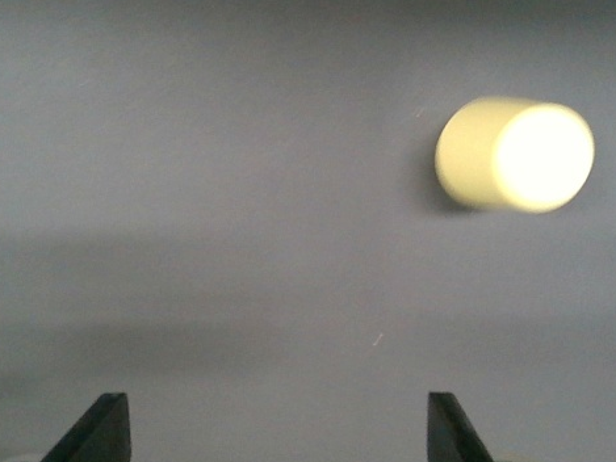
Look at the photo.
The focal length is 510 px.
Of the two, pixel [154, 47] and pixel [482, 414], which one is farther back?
pixel [482, 414]

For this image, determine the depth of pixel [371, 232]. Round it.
around 37 centimetres

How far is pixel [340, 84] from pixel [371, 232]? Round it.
around 11 centimetres

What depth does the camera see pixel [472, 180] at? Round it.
around 31 centimetres

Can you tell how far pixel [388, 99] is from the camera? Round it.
around 35 centimetres

